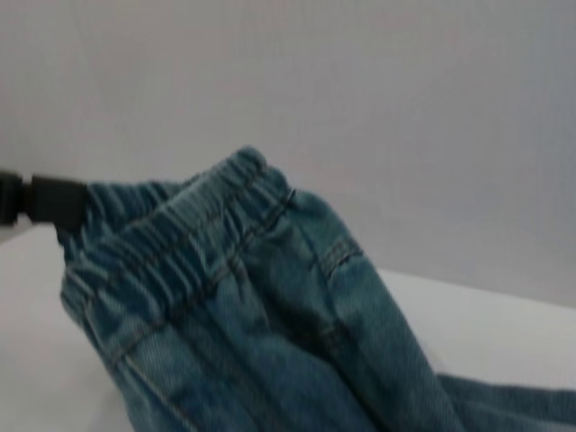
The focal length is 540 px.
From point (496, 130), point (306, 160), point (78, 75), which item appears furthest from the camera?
point (78, 75)

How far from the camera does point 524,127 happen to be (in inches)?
12.81

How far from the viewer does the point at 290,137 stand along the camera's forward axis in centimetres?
43.8

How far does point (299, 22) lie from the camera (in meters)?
0.376

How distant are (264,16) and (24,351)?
12.26 inches

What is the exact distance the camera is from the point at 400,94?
0.362 meters

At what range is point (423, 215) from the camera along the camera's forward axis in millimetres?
403

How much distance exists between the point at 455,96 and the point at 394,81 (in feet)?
0.137

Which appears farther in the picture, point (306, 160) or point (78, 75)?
point (78, 75)

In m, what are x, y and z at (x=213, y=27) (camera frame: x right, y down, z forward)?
(-0.062, -0.147, 0.423)

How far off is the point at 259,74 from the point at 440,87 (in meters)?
0.147

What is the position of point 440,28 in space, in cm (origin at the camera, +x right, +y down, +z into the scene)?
(8.6, -11.1, 32.2)

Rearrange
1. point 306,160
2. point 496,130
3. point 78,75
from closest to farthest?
point 496,130 → point 306,160 → point 78,75

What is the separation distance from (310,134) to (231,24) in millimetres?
101

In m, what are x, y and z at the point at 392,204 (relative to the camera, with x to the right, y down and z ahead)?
(0.075, -0.010, 0.414)

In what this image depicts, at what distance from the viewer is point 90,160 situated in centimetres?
63.6

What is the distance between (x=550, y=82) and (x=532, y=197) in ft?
0.251

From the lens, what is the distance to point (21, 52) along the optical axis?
1.952ft

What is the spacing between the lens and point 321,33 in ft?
1.218

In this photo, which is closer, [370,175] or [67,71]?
[370,175]

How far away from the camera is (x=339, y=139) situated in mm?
411

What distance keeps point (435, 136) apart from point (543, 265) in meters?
0.112
